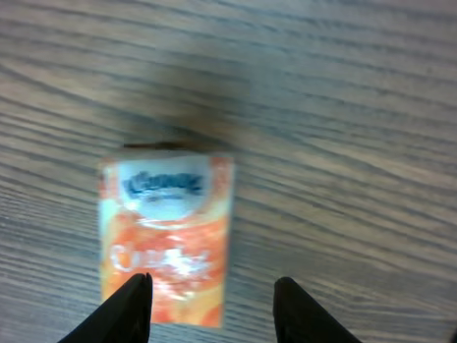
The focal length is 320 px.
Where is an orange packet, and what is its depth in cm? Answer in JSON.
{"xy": [166, 187], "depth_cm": 11.9}
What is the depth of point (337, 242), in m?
0.16
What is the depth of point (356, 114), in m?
0.14
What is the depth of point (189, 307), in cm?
13.3
